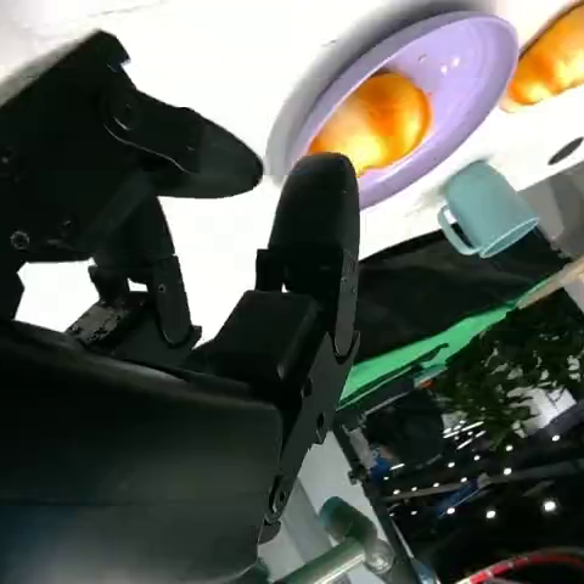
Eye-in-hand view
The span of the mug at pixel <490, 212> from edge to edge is 92 millimetres.
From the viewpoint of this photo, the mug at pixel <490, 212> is 540 millimetres away.
